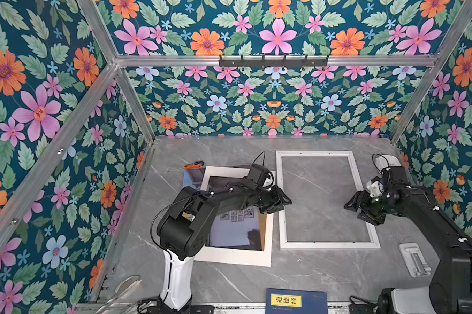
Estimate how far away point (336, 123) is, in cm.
120.0
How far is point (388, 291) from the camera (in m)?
0.675
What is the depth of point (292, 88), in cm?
106.1
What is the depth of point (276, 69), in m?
0.992
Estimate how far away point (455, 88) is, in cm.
88.3
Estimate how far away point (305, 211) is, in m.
0.982
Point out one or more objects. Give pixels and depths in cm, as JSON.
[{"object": "orange handled screwdriver", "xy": [197, 164], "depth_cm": 109.8}]
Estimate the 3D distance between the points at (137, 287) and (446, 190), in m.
1.121
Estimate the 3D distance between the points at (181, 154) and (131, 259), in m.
0.473
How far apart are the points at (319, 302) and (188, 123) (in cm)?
90.2
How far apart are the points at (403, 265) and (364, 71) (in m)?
0.717
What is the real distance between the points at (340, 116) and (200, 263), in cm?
85.9
